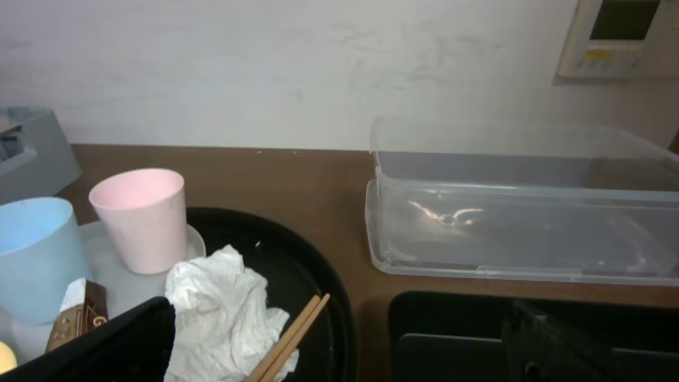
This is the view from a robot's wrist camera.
1. If the light blue cup at [44, 259] swapped spots with whatever lies at the centre of the frame, would the light blue cup at [44, 259] head right or left?
right
2. The pink cup at [152, 221] lands on which side, right or left, if the image is flipped side-to-side?
right
3. Scanning the photo from its left edge to its right, does the centre come after or before the pink cup at [152, 221]?
after
